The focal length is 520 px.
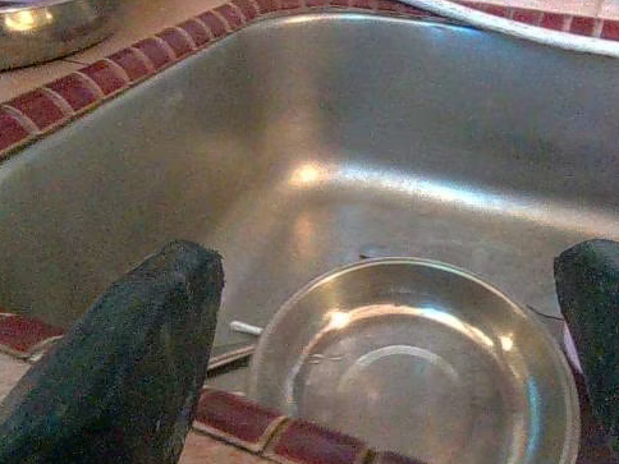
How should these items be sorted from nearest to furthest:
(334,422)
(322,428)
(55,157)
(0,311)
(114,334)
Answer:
(114,334) → (322,428) → (0,311) → (55,157) → (334,422)

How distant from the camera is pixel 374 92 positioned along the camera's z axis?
38.9 cm

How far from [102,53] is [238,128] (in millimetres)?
107

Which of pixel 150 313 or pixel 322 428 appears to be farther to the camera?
pixel 322 428

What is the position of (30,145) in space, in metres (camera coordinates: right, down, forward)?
(-0.116, -0.036, 0.223)

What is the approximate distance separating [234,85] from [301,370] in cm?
19.1

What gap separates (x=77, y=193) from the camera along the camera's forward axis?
0.804 feet

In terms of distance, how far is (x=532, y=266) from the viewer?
1.164ft

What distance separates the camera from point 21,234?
0.707 ft

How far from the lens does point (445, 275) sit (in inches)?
12.03

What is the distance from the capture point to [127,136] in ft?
0.890

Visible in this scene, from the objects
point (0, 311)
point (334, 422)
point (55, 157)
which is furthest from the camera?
point (334, 422)

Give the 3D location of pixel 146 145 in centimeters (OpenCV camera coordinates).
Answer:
(-8.8, -4.7, 28.6)

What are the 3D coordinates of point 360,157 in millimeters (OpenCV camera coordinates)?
(42, -60, 414)

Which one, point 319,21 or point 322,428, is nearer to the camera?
point 322,428

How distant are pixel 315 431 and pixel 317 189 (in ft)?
1.021

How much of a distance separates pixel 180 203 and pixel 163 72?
7.9cm

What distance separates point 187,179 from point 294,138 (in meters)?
0.108

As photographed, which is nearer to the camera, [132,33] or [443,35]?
[132,33]

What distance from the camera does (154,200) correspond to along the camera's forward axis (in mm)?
298

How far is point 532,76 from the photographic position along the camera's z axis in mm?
340

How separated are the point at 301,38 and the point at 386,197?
0.137 meters

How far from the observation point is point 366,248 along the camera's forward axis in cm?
38.0
